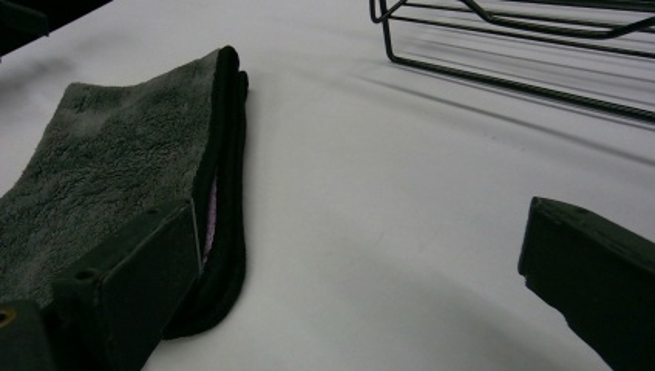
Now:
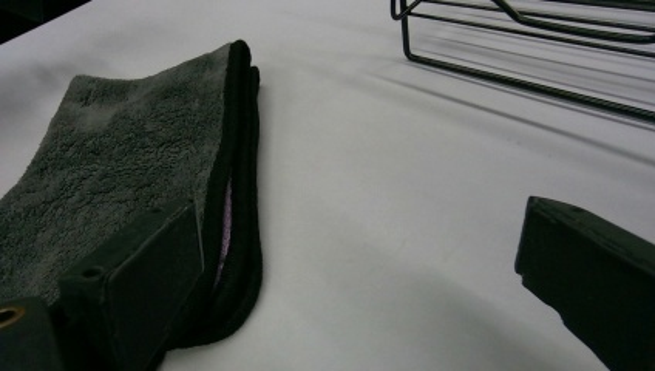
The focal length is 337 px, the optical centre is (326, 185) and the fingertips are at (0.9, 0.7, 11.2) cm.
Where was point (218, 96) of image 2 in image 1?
[206, 100]
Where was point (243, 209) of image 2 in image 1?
[228, 206]
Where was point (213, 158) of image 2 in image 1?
[200, 158]
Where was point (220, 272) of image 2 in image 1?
[203, 266]
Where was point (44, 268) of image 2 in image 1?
[35, 266]
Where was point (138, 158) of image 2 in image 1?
[129, 160]
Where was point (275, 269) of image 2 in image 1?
[259, 263]
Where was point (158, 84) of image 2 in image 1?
[150, 89]
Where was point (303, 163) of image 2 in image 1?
[288, 162]
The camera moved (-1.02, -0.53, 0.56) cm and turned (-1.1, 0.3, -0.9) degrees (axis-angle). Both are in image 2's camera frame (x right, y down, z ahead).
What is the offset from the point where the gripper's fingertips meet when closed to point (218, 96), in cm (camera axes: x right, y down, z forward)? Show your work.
In image 1: (206, 100)
Lens distortion: small
With the camera's turn undone = (206, 100) rotated by (1.1, -0.3, 0.9) degrees = (205, 91)
Parallax in x = 205 - 218 = -13 px
Pixels from centre = 205 - 326 = -121 px
Depth = (focal length · move right - pixels from centre · move ahead) / parallax = (337 · (-1.02) - (-121) · 0.56) / (-13) = (-343.74 - (-67.76)) / (-13) = -275.98 / (-13) = 21.2 cm
Right of the camera = (x - centre x) · depth / focal length = (218 - 326) · 21.2 / 337 = -6.8 cm
Down from the camera = (y - centre y) · depth / focal length = (96 - 185) · 21.2 / 337 = -5.6 cm
Offset = (right, down, depth) - fingertips = (-6.8, -5.6, 21.2) - (0.9, 0.7, 11.2) = (-7.7, -6.3, 10.0) cm
Between the fingers? no
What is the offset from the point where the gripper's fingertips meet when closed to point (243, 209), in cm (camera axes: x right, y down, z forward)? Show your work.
In image 1: (228, 206)
Lens distortion: small
With the camera's turn undone = (228, 206) rotated by (1.1, -0.3, 0.9) degrees = (226, 198)
Parallax in x = 226 - 243 = -17 px
Pixels from centre = 226 - 326 = -100 px
Depth = (focal length · move right - pixels from centre · move ahead) / parallax = (337 · (-1.02) - (-100) · 0.56) / (-17) = (-343.74 - (-56)) / (-17) = -287.74 / (-17) = 16.9 cm
Right of the camera = (x - centre x) · depth / focal length = (243 - 326) · 16.9 / 337 = -4.2 cm
Down from the camera = (y - centre y) · depth / focal length = (209 - 185) · 16.9 / 337 = 1.2 cm
Offset = (right, down, depth) - fingertips = (-4.2, 1.2, 16.9) - (0.9, 0.7, 11.2) = (-5.1, 0.5, 5.7) cm
Between the fingers? no
